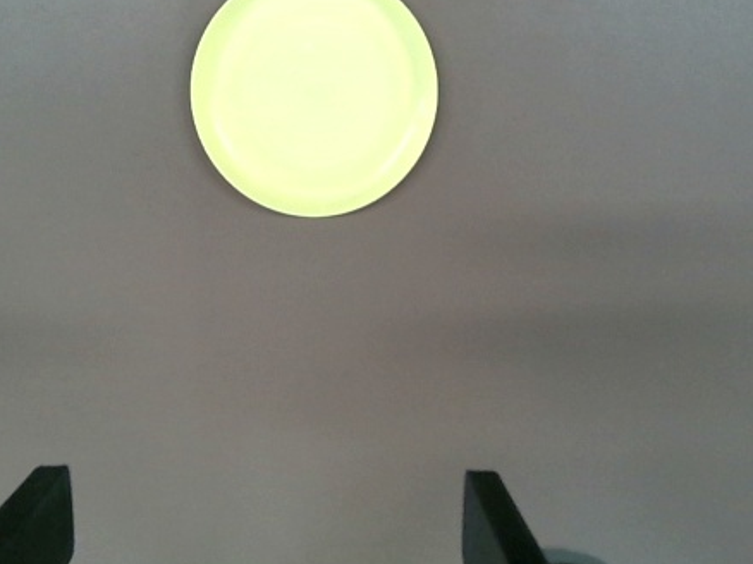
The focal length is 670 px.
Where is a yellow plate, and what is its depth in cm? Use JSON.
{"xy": [312, 66], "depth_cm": 50.7}
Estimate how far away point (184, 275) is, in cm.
55.2
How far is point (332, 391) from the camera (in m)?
0.576
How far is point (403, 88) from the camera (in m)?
0.509
